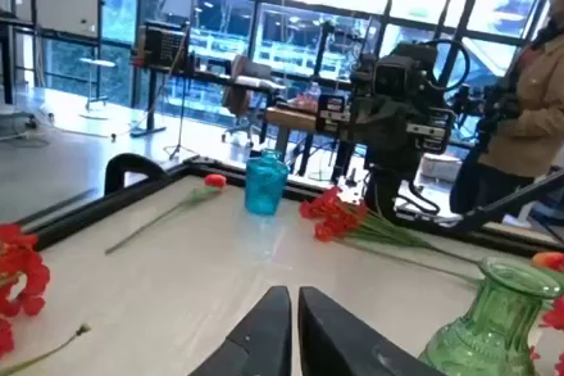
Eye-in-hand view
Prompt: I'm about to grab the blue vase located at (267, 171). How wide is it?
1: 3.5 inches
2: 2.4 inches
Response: 2

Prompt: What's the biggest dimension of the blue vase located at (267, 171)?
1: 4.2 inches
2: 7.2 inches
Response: 1

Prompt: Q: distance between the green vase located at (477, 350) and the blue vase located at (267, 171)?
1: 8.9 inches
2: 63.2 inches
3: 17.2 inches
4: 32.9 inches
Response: 3

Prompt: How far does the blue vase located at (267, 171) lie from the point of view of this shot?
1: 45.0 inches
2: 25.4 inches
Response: 2

